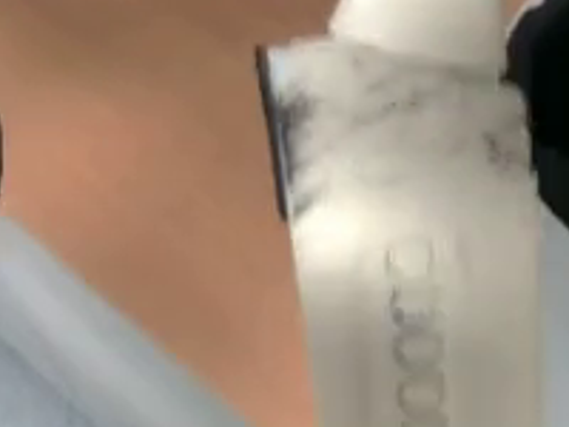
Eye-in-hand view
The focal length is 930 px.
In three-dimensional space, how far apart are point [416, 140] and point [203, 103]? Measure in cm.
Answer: Looks like 42 centimetres.
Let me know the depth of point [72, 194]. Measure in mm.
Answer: That's 514 millimetres.
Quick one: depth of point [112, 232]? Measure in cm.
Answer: Its depth is about 50 centimetres.
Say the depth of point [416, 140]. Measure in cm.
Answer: 13 centimetres.
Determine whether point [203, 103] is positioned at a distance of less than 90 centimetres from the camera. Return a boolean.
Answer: true
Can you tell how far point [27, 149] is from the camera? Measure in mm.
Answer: 535 millimetres.
